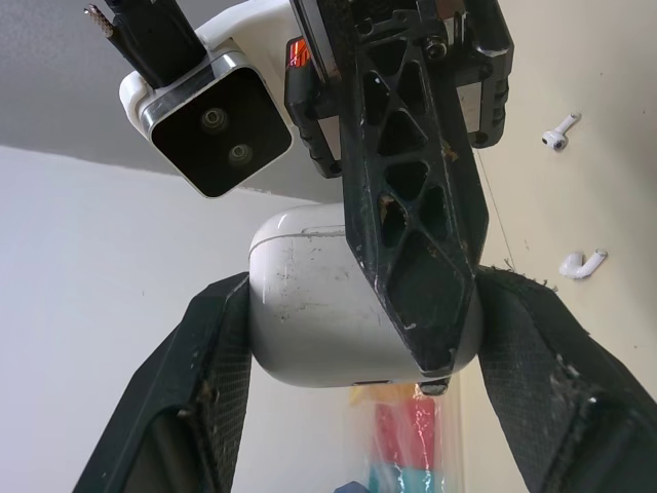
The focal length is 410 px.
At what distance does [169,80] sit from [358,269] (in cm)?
9.3

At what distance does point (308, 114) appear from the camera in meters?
0.116

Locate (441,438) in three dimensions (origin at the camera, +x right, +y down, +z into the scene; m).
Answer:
(0.128, 0.214, 0.443)

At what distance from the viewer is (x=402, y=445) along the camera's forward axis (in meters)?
0.502

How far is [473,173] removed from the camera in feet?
0.264

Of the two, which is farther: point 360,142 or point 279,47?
point 279,47

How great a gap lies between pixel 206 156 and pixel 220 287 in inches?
2.85

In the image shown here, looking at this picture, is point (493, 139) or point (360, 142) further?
point (493, 139)

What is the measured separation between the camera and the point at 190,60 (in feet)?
0.413

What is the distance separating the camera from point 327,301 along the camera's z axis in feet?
0.280

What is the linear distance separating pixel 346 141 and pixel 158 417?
0.063 m

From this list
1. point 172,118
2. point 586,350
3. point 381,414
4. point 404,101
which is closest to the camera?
point 586,350

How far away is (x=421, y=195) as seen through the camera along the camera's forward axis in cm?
7.5

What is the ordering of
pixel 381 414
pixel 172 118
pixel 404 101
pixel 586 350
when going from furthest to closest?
1. pixel 381 414
2. pixel 172 118
3. pixel 404 101
4. pixel 586 350

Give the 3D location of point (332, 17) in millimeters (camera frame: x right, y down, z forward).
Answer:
(1, -53, 90)

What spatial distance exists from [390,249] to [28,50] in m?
0.864

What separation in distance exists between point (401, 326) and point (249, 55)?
109 millimetres

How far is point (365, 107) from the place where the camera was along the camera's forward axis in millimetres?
85

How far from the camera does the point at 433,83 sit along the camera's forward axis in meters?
0.090

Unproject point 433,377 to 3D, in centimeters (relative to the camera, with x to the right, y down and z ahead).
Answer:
(2.0, 2.5, 7.7)

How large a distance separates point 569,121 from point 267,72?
25.7cm

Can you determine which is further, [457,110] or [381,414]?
[381,414]

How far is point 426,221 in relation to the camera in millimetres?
75
